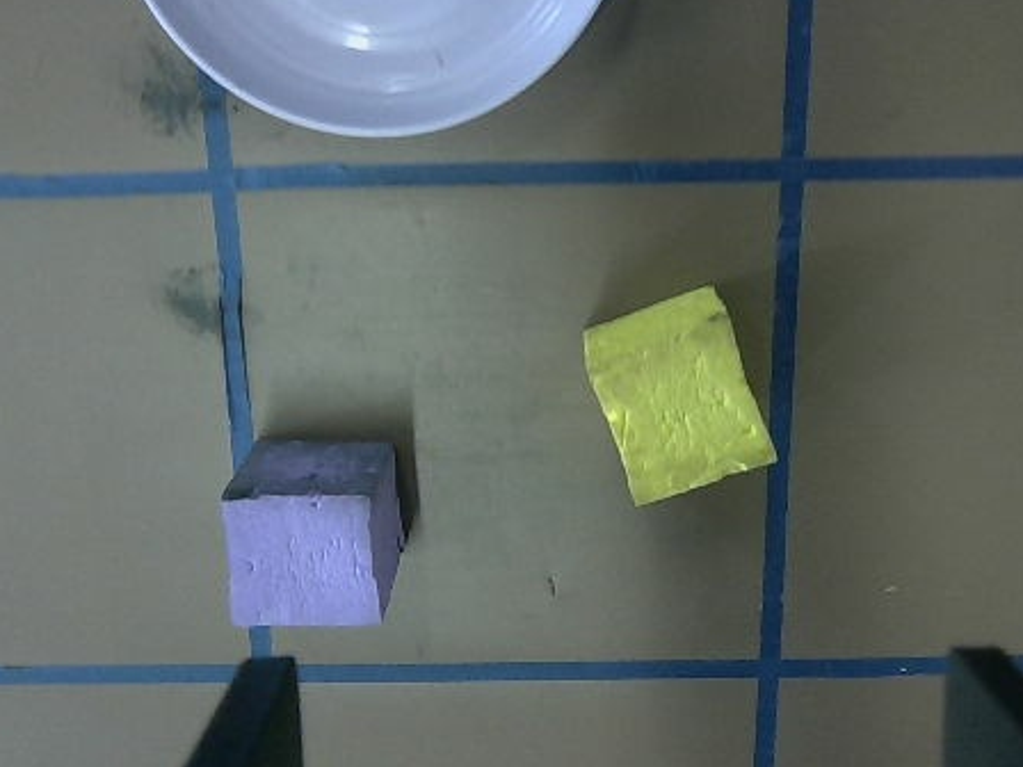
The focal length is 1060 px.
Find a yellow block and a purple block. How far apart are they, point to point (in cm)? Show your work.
Yellow block: pixel (665, 366), depth ≈ 40.5 cm
Purple block: pixel (309, 507), depth ≈ 41.8 cm
Offset in the image plane ≈ 15.0 cm
Depth offset = 41.8 - 40.5 = 1.3 cm
Total distance = √(offset in the image plane² + depth offset²) = √(15.0² + 1.3²) = 15.1 cm
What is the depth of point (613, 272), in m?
0.455
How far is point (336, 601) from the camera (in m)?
0.428
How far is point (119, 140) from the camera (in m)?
0.443
